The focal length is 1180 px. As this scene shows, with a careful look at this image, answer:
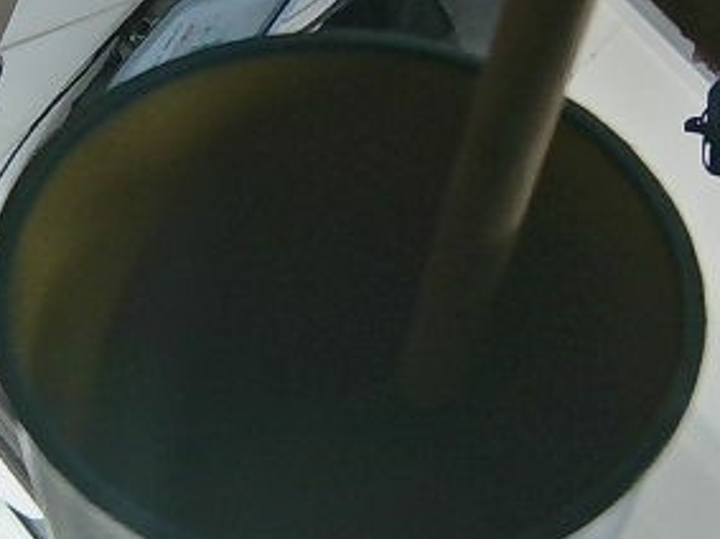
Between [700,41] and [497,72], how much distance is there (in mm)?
26

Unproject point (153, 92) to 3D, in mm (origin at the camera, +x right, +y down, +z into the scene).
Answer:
(-27, -23, 151)

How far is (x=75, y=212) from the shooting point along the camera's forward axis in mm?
148

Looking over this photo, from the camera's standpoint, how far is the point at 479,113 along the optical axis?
0.133 meters

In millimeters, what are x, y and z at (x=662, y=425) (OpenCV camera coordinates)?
(32, 16, 129)

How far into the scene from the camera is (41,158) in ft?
0.464

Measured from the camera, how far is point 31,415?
0.403 feet

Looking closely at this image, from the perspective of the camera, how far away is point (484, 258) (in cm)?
14.7

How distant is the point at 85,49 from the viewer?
3.001 ft

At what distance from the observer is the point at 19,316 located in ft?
0.456

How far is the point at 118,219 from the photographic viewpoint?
0.156m

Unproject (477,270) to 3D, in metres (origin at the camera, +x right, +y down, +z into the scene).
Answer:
(0.014, 0.000, 0.149)

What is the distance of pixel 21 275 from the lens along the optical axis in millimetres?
140
